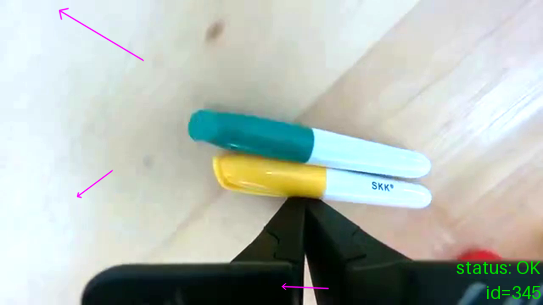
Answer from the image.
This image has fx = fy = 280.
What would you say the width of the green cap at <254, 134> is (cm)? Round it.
1 cm
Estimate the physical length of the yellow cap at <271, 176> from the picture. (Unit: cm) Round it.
4 cm
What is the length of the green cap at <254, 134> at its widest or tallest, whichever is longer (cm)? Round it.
4 cm
